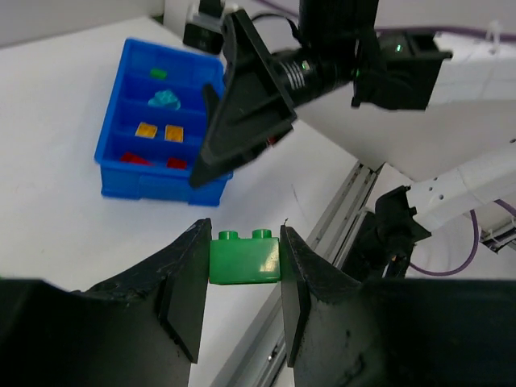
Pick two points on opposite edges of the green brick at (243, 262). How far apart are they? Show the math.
True size ≈ 2.0 cm
Edges: (243, 238), (244, 283)
Apparent size = √((244 - 243)² + (283 - 238)²) = 45 px
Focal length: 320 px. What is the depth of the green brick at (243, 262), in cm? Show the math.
Depth = focal length · true size / apparent size = 320 · 2.0 / 45 = 14.2 cm
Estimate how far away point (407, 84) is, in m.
0.30
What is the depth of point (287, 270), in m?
0.12
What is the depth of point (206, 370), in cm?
39.3
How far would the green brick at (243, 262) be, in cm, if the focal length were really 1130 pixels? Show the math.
Depth = focal length · true size / apparent size = 1130 · 2.0 / 45 = 50.2 cm
